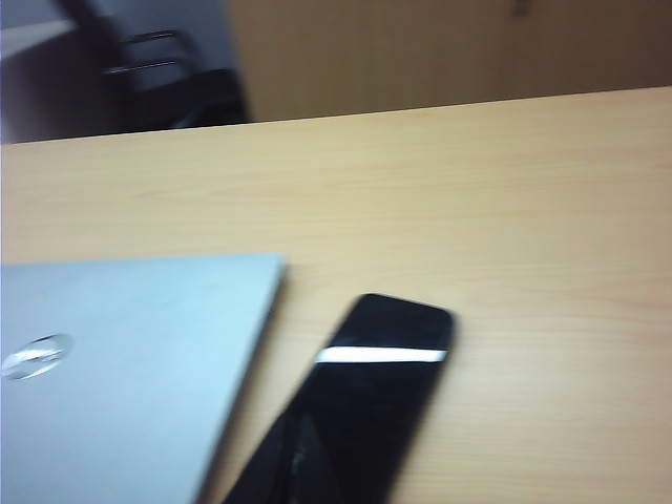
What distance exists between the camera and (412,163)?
564mm

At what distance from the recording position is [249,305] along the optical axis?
36.5 cm

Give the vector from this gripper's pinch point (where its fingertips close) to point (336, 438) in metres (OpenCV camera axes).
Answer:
(0.006, 0.070, 0.178)

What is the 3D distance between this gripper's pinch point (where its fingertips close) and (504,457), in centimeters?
20.9

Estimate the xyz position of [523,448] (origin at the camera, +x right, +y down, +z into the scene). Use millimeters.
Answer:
(100, 110, 266)

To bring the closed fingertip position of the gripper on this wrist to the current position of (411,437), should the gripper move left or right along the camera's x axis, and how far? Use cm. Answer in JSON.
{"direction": "right", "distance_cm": 4.9}

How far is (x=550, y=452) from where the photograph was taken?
0.861ft

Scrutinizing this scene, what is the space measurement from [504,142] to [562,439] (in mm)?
392

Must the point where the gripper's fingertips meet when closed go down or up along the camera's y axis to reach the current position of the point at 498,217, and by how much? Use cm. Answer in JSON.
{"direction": "up", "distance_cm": 6.8}

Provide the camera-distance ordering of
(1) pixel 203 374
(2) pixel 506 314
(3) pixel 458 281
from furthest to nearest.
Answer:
(3) pixel 458 281 → (2) pixel 506 314 → (1) pixel 203 374

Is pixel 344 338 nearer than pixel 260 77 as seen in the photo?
Yes

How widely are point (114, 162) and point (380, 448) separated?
609mm

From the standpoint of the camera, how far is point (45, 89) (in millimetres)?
1920

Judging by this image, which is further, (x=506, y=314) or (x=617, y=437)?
(x=506, y=314)

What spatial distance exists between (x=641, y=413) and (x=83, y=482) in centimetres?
31.5

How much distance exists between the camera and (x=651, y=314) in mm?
330

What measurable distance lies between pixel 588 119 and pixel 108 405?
0.60 meters

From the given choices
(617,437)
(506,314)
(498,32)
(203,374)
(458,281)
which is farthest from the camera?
(498,32)

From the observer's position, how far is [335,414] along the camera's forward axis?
11.30 inches

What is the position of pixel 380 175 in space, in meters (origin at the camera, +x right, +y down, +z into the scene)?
(0.045, -0.086, 0.550)

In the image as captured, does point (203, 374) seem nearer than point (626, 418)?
No

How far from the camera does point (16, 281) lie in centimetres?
43.6

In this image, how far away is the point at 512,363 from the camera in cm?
31.3

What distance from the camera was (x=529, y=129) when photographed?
1.938 ft

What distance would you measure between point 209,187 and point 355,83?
141.2 cm

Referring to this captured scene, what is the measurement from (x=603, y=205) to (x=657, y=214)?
0.04 meters

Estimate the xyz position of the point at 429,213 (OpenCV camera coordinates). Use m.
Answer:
(0.087, -0.036, 0.472)
